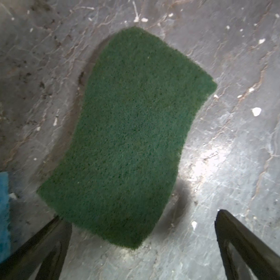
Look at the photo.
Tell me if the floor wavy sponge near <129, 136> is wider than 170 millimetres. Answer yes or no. No.
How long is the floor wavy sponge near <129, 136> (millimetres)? 137 millimetres.
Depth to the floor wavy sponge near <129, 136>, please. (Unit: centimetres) 11 centimetres.
